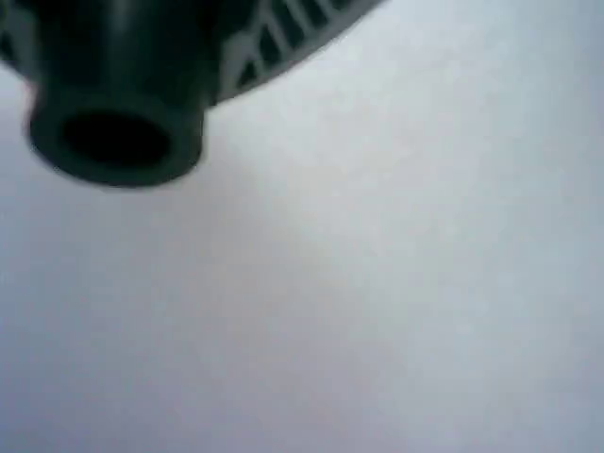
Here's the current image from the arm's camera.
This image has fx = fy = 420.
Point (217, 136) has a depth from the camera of 0.14 m.
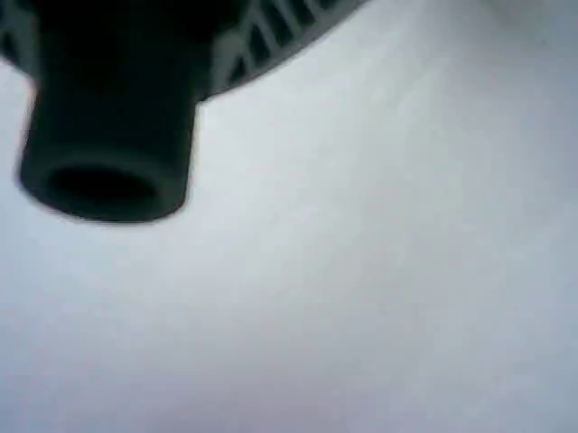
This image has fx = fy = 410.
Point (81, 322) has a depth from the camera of 0.24 m.
